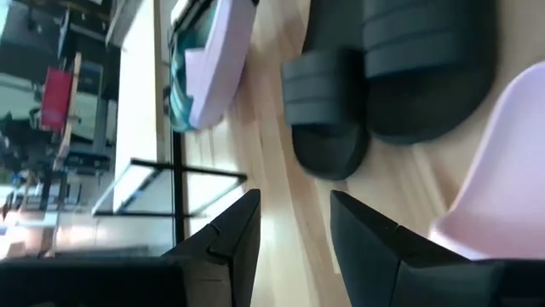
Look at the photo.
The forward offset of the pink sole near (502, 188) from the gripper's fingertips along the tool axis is 8 centimeters.
